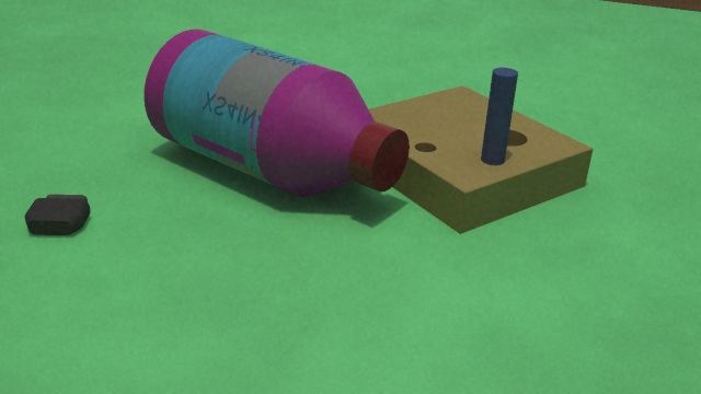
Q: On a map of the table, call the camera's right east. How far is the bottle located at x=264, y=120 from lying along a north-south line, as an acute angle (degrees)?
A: 53
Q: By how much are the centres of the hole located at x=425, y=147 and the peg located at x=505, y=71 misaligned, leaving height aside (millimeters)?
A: 34
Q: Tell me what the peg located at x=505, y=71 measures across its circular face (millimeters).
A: 12
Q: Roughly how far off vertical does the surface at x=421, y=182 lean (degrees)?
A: 0
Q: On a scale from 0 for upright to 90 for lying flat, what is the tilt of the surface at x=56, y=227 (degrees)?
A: 1
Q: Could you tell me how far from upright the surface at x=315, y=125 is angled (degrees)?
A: 32
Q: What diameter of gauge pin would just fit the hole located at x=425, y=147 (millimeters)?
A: 11
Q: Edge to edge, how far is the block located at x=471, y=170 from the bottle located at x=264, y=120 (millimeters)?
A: 5
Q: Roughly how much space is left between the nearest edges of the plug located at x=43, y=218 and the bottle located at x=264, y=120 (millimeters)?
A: 58
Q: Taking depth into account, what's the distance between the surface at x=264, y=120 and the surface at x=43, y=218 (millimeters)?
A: 108
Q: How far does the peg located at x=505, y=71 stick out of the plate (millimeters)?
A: 46
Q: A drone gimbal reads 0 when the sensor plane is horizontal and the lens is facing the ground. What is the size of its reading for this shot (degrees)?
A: 60
